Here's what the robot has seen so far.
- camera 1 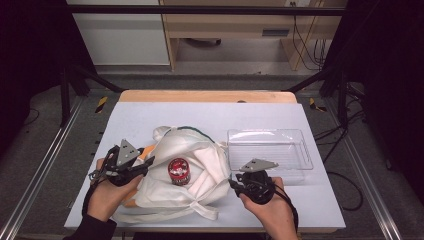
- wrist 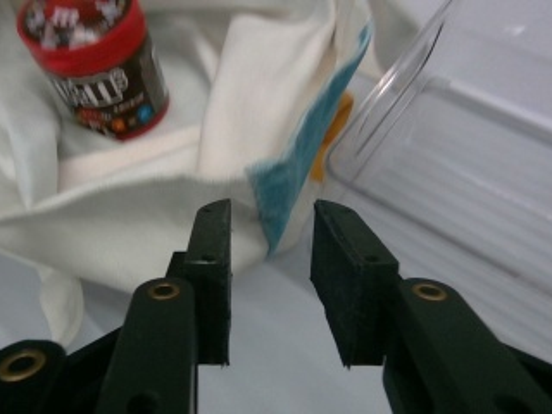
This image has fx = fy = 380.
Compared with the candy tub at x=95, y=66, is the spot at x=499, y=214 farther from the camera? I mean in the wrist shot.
Yes
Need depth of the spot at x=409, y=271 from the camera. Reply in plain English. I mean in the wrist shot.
The depth at the spot at x=409, y=271 is 19.9 cm.
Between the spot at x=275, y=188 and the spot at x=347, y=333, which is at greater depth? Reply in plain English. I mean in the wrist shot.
As for the spot at x=275, y=188 and the spot at x=347, y=333, the farther away is the spot at x=275, y=188.
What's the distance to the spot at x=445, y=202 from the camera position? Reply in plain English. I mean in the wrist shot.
From the lens, the spot at x=445, y=202 is about 21.7 cm away.
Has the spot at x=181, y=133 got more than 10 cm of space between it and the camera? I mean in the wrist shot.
Yes
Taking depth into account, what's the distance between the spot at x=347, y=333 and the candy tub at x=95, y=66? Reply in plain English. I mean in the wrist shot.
The vector from the spot at x=347, y=333 to the candy tub at x=95, y=66 has a length of 17.6 cm.
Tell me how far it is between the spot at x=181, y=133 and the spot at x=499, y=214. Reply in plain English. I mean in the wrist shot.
Measured point to point, the spot at x=181, y=133 and the spot at x=499, y=214 are 18.9 cm apart.
